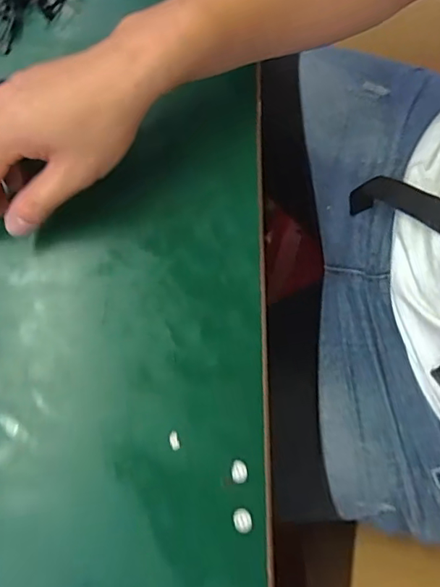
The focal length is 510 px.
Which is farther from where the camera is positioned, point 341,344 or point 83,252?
point 341,344

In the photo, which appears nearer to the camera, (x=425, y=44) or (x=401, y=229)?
(x=401, y=229)

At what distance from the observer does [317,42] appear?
35.9cm

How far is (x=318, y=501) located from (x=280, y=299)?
0.193 m

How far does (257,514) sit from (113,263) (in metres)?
0.184

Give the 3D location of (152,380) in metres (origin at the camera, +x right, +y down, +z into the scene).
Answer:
(-0.047, 0.055, 0.360)

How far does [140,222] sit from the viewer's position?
378 mm

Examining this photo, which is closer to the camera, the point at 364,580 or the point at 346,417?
the point at 346,417

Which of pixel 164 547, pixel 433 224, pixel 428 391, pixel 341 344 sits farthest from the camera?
pixel 341 344

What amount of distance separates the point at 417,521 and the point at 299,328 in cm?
18.9

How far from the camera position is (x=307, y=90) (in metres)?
0.519

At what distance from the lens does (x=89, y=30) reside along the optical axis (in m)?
0.412

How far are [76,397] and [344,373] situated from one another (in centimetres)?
24.8

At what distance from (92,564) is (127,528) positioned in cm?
2.8

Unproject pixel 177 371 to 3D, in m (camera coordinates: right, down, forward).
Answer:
(-0.030, 0.049, 0.364)

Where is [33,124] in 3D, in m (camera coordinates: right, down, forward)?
(-0.114, -0.104, 0.286)

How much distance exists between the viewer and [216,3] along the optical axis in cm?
28.9

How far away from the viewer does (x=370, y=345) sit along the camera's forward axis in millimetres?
483

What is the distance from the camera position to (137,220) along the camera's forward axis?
1.242 ft

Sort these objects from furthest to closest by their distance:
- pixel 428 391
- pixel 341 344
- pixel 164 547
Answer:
pixel 341 344
pixel 428 391
pixel 164 547

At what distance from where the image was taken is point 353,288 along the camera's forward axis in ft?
1.624

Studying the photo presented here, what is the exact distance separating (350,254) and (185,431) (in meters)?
0.245

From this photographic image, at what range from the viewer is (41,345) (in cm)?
35.6
